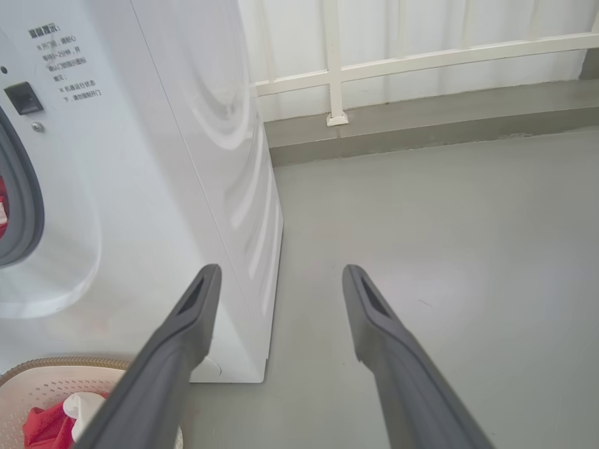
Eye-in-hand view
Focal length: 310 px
> Give a pixel on the basket, and its distance along the optical axis in inches.
<29, 386>, 16.4 inches
> I want to know how far point <103, 235> is from the camera. Give it in inches.
Point <103, 235> sits about 11.1 inches away.
> Point <347, 401> to the white railing at <433, 55>, how far? Give it in inches.
42.6 inches
